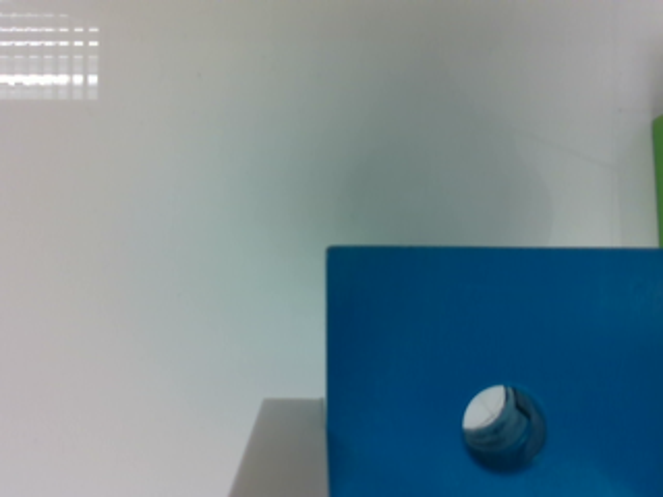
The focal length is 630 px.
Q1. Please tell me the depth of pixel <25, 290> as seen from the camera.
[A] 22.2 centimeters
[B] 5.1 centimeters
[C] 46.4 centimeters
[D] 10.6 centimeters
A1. [A] 22.2 centimeters

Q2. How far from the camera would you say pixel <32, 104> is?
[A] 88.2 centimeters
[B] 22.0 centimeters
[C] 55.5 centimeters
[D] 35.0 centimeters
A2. [B] 22.0 centimeters

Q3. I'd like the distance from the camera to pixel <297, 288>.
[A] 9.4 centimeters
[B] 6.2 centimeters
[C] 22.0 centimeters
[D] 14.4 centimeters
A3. [C] 22.0 centimeters

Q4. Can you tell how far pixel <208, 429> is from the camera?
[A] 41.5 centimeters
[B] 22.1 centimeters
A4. [B] 22.1 centimeters

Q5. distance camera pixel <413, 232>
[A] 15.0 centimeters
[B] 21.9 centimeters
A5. [B] 21.9 centimeters

